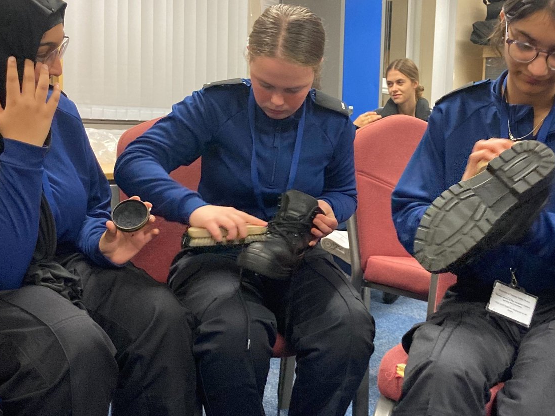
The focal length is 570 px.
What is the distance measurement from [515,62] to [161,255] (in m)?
0.86

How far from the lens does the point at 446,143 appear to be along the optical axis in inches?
43.7

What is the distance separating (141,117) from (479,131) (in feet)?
7.17

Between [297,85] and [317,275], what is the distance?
397mm

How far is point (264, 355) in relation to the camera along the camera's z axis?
1.03m

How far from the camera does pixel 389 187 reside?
5.56 feet

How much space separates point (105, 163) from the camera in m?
2.23

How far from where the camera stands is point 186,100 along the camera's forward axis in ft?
4.26

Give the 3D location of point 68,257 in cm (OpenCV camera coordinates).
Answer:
(-41, 10, 112)

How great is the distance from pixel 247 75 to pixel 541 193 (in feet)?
8.68

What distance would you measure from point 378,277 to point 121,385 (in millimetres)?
827

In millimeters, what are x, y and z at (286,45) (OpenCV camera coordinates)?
(19, -336, 1181)

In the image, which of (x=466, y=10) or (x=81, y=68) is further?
(x=466, y=10)

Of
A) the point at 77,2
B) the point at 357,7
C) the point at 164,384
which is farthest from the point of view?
the point at 357,7

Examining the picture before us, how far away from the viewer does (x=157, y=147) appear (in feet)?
4.09

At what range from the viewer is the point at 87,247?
1.11 meters

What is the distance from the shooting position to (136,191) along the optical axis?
47.5 inches

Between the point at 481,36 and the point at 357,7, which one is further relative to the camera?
the point at 481,36

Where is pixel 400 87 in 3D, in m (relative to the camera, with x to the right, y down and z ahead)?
(0.74, -0.72, 3.39)

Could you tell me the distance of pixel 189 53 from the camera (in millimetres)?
3124

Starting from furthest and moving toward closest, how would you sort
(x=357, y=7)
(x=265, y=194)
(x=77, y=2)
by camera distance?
(x=357, y=7), (x=77, y=2), (x=265, y=194)

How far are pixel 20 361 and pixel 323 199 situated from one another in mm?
728

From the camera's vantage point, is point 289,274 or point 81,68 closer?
point 289,274
